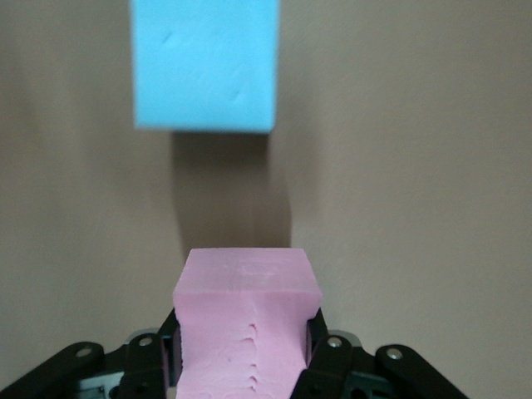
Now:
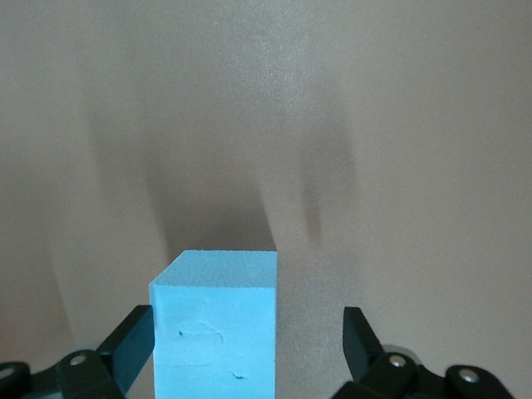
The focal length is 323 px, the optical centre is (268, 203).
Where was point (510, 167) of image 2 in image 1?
out of view
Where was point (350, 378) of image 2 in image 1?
on the gripper
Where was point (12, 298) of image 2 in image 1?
out of view
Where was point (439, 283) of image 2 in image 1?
[445, 72]
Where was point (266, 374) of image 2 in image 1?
[267, 88]
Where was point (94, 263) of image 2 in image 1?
[66, 34]
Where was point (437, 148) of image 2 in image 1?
out of view
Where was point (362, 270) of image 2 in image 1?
[365, 53]
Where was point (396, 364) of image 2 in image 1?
on the gripper
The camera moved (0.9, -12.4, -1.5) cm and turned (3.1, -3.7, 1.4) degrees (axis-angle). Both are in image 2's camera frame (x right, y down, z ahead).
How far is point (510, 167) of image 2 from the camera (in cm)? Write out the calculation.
In image 1: out of view, so can't triangulate
Estimated depth: about 19.6 cm
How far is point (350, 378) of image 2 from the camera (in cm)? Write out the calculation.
In image 1: it moves with the camera, so can't triangulate
Estimated depth: about 21.7 cm
